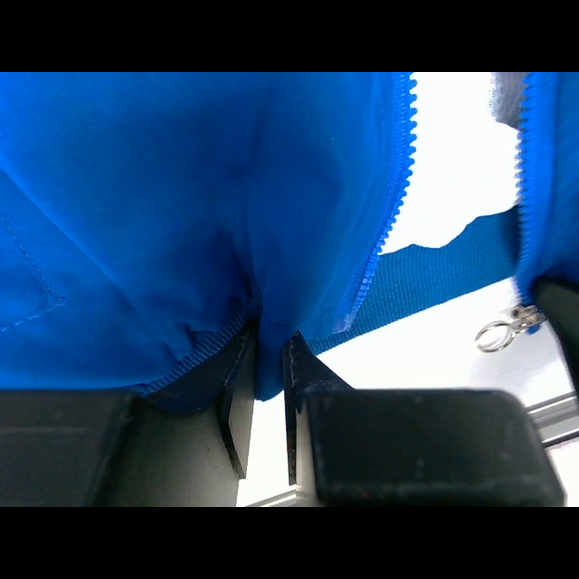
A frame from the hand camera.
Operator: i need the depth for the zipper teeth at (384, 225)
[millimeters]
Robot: 133
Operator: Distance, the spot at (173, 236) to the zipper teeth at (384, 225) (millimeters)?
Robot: 76
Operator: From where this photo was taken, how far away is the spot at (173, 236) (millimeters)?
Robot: 115
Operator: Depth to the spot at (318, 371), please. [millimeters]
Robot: 93
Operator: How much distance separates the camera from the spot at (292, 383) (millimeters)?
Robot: 84
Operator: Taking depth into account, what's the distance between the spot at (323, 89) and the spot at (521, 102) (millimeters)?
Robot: 82
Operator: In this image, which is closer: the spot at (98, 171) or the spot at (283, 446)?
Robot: spot at (98, 171)
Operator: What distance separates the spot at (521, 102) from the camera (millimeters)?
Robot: 125
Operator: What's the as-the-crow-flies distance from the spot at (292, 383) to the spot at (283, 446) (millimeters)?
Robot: 130
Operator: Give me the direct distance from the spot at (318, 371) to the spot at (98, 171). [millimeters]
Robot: 82
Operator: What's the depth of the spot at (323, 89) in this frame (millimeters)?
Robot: 92
